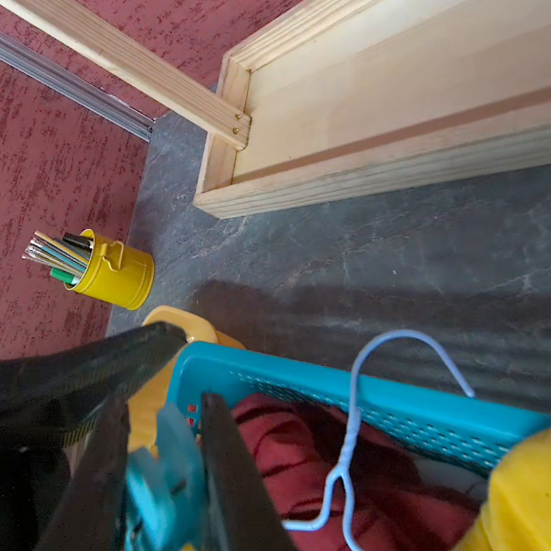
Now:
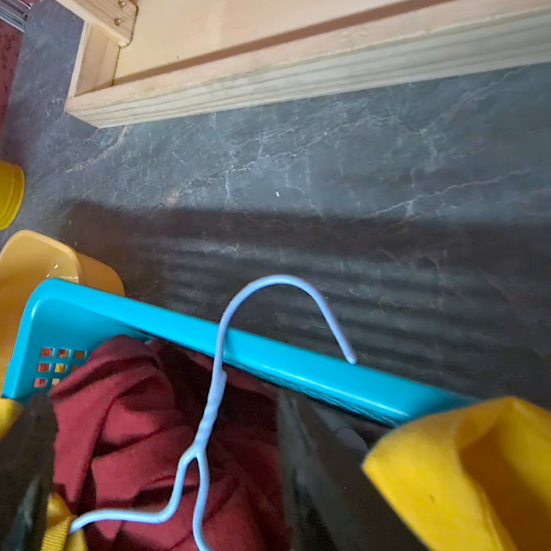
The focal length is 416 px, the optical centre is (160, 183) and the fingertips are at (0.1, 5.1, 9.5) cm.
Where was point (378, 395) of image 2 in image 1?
[494, 422]
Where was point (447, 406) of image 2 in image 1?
out of view
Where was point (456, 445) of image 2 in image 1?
out of view
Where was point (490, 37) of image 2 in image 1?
out of view
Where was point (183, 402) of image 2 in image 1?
[321, 448]
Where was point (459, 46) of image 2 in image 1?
out of view
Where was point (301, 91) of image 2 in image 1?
[408, 181]
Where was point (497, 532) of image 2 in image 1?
out of view
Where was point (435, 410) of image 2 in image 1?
[542, 427]
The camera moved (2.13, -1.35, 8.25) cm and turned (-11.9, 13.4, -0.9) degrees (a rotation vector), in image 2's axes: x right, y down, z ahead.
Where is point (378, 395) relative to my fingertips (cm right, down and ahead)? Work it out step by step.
Match in image 1: (494, 422)
Lens distortion: small
With the camera's turn undone = (494, 422) rotated by (11.9, -13.4, 0.9) degrees = (336, 299)
Disparity in y = 299 - 395 = -96 px
Pixels from centre = 299 - 183 = 116 px
Depth = (focal length * move down - pixels from centre * move ahead) / disparity = (416 * (-1.35) - 116 * 8.25) / (-96) = (-561.6 - 957) / (-96) = -1518.6 / (-96) = 15.8 cm
Right of the camera: about 8.3 cm
Down from the camera: about 7.5 cm
Offset = (right, down, depth) - fingertips = (8.3, 7.5, 15.8) - (0.1, 5.1, 9.5) = (8.2, 2.4, 6.3) cm
Between the fingers? no
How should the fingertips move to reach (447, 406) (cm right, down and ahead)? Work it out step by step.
Match in image 1: out of view, so can't triangulate
Estimated depth: about 13.8 cm
Right of the camera: about 9.5 cm
Down from the camera: about 6.9 cm
Offset = (right, down, depth) - fingertips = (9.5, 6.9, 13.8) - (0.1, 5.1, 9.5) = (9.4, 1.8, 4.3) cm
Between the fingers? no
